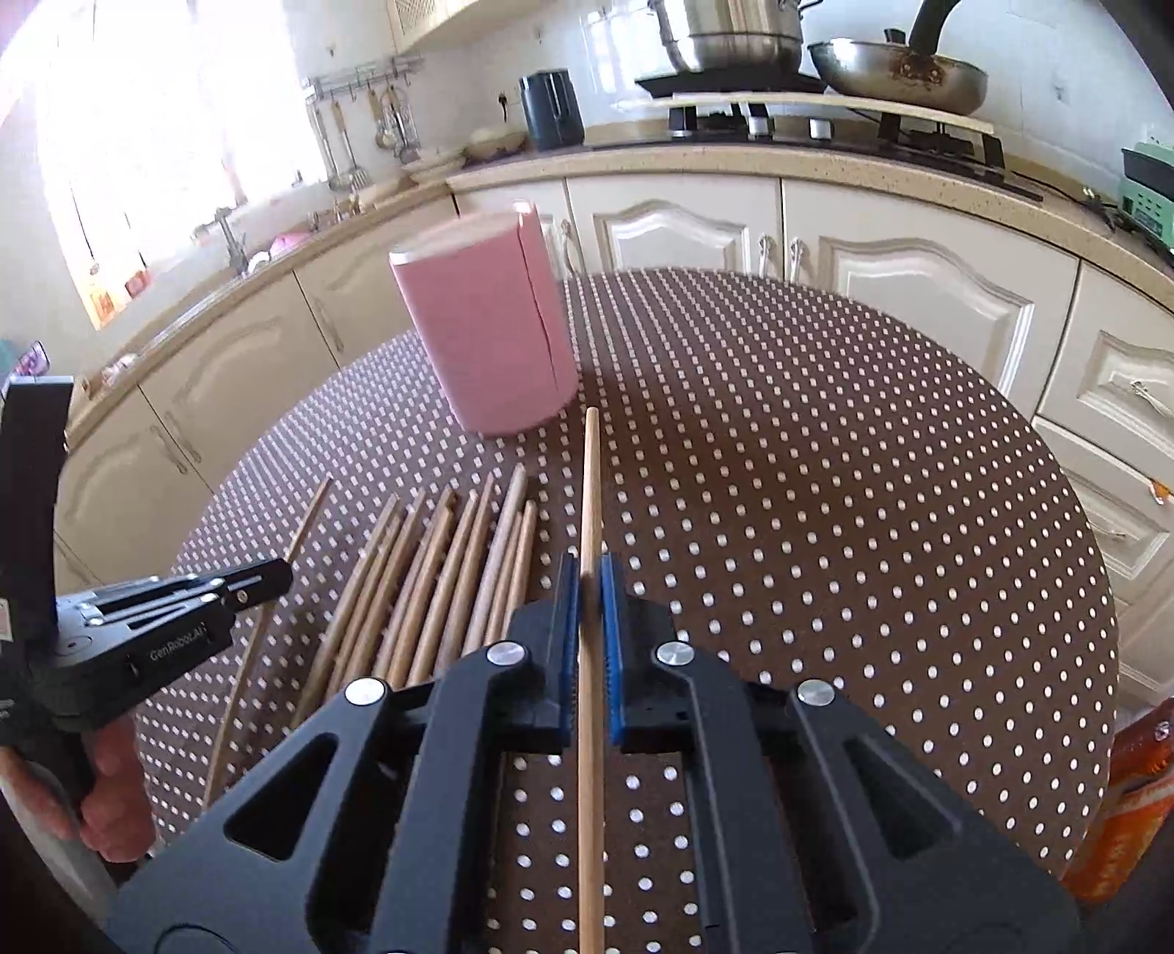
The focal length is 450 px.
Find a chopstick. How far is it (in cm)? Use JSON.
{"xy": [315, 505], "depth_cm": 23.5}
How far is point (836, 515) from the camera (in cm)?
17.1
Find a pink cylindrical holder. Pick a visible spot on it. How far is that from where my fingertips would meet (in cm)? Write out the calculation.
Where the fingertips would meet: at (594, 576), depth ≈ 12.9 cm
Pink cylindrical holder: at (483, 296), depth ≈ 20.3 cm
Ahead = object depth - fingertip depth = 20.3 - 12.9 = 7.4 cm
Right of the fingertips ≈ -5.3 cm
Down from the fingertips ≈ -11.1 cm
Distance = √(ahead² + right² + down²) = √(7.4² + (-5.3)² + (-11.1)²) = 14.4 cm
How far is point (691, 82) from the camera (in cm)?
57.8
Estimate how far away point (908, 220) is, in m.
0.387
